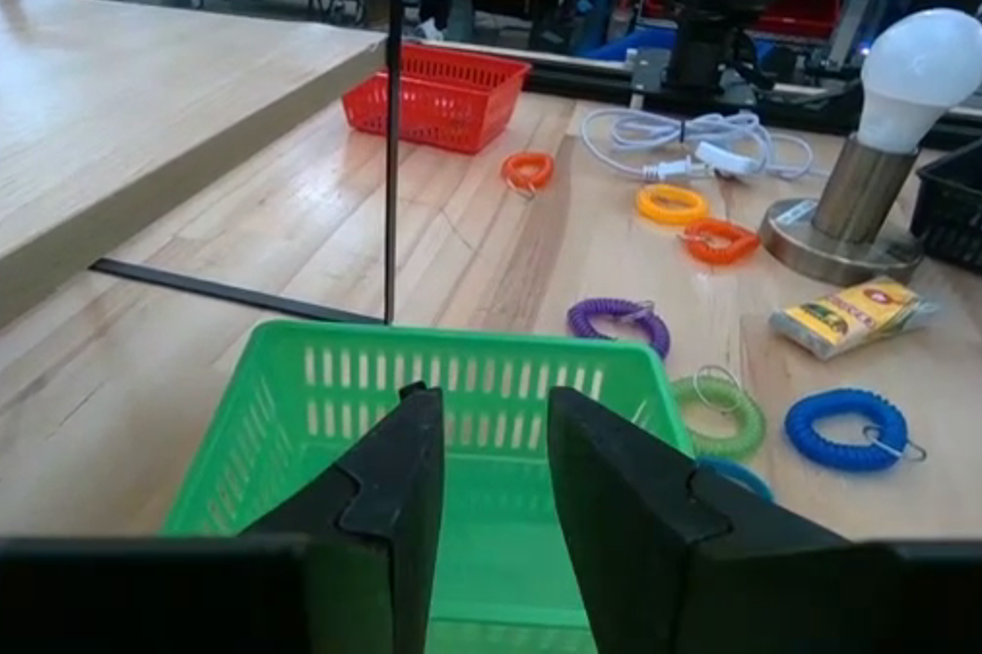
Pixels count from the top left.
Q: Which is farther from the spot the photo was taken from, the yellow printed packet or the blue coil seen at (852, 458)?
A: the yellow printed packet
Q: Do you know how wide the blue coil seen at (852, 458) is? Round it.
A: approx. 6 cm
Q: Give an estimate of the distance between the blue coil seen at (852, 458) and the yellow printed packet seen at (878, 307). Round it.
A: approx. 12 cm
